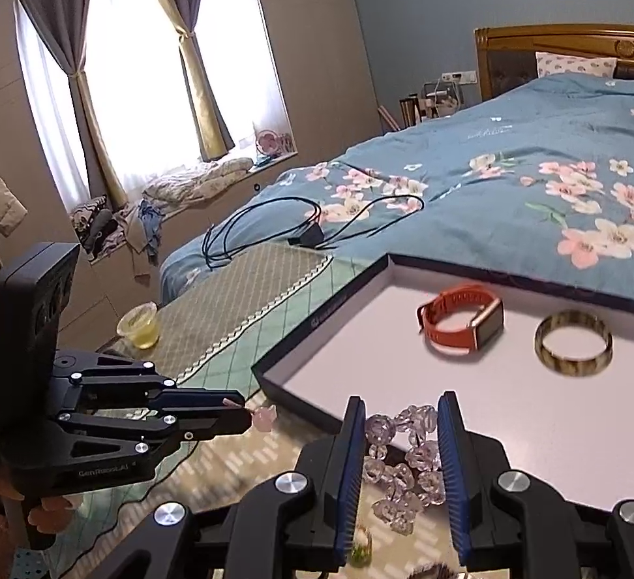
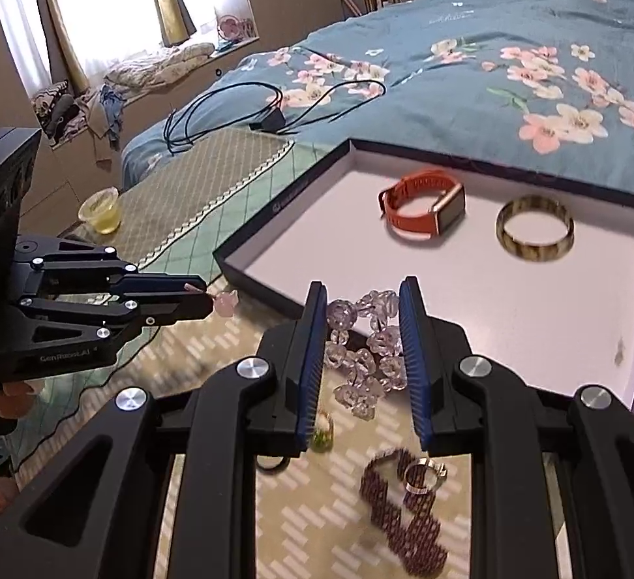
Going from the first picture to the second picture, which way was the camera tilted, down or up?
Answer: down
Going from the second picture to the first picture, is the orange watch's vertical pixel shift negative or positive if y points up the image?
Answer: negative
